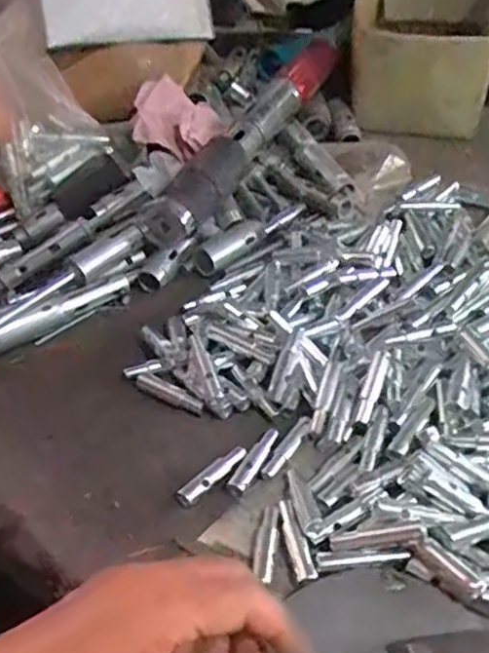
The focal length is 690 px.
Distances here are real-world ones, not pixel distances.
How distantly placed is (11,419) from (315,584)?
0.238 metres

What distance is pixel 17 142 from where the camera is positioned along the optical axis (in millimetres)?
562

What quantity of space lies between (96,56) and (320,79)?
0.211 m

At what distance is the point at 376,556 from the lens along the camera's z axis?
0.366 m

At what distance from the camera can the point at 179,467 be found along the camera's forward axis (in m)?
0.421

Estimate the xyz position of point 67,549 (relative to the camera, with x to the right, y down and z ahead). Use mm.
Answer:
(-101, 127, 385)

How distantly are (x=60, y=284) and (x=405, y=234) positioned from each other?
0.916 ft

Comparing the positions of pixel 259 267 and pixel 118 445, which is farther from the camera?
pixel 259 267

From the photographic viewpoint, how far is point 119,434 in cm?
44.5

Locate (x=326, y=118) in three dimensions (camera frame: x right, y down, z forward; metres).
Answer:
(0.081, -0.205, 0.694)

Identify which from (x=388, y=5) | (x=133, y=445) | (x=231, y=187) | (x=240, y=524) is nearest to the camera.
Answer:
(x=240, y=524)

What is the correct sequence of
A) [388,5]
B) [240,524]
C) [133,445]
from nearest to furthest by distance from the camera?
1. [240,524]
2. [133,445]
3. [388,5]

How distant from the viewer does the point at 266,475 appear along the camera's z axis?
412mm

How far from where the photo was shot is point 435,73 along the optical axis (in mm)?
649

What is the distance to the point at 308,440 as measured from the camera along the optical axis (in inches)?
16.83

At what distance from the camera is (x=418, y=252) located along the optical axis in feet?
1.852

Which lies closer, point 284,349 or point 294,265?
point 284,349

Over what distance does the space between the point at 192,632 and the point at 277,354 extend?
0.212 m

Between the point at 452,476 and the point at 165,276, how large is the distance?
268 millimetres

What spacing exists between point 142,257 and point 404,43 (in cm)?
30.9

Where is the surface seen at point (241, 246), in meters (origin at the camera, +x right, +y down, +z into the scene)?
(-0.003, -0.064, 0.551)

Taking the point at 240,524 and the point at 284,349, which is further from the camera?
the point at 284,349

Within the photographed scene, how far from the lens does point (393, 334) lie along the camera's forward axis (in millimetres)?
490
